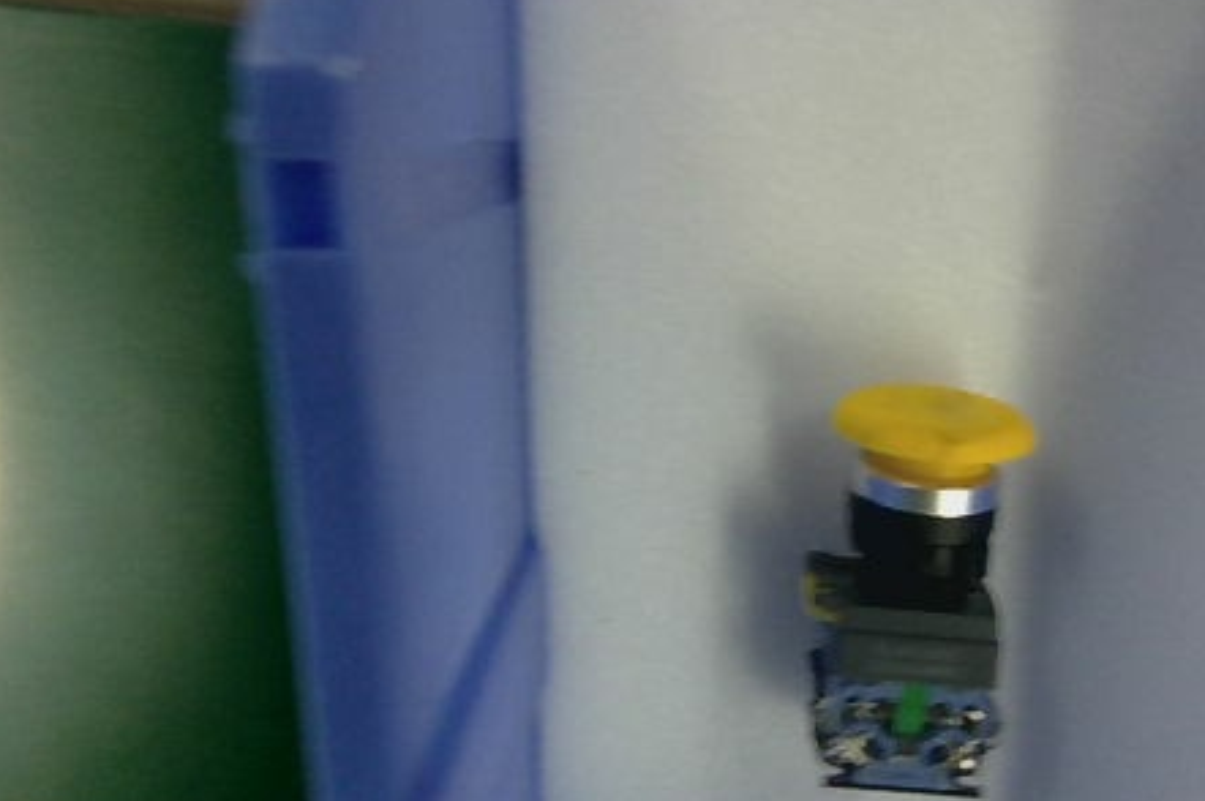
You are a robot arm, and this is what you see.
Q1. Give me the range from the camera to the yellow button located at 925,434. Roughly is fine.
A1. 26 cm

